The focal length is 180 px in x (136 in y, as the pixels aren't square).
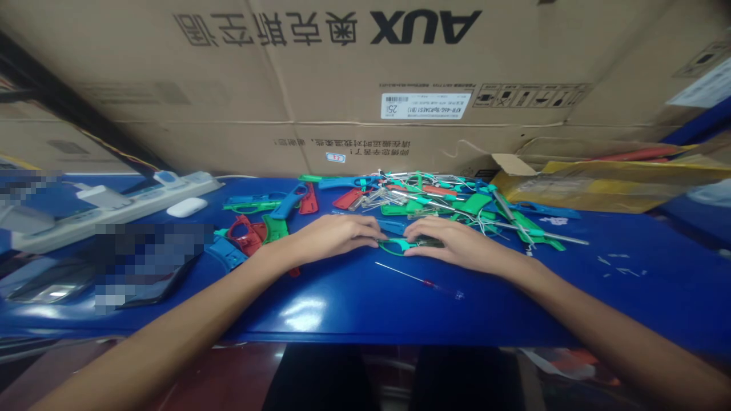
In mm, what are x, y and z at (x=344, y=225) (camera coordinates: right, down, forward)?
(-35, 36, 243)

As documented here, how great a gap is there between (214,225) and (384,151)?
0.382 metres

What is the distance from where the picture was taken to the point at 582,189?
13.71 inches

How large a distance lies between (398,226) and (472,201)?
0.558 feet

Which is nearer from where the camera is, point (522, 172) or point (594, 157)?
point (522, 172)

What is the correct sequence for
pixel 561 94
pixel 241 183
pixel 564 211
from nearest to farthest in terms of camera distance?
1. pixel 561 94
2. pixel 564 211
3. pixel 241 183

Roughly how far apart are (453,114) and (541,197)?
0.918 feet

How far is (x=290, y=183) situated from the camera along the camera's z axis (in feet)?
1.446

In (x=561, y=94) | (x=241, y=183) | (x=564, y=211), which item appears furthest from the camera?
(x=241, y=183)

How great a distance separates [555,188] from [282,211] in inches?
20.83

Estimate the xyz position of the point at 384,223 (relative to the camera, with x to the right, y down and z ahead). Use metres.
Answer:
(0.025, 0.046, 0.344)

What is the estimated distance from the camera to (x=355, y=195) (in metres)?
0.413

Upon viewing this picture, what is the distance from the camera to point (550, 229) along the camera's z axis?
361 millimetres

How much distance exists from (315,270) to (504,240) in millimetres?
323

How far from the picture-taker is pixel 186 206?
366 millimetres

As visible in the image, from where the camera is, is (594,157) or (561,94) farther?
(594,157)

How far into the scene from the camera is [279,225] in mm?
335

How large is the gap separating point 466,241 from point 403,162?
278 mm

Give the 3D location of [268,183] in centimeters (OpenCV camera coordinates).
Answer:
(-25.3, -7.3, 44.9)

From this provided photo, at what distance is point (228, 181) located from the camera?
1.505ft

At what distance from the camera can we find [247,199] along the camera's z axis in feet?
1.316

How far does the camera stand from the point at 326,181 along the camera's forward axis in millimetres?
424

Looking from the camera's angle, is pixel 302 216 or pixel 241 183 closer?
pixel 302 216
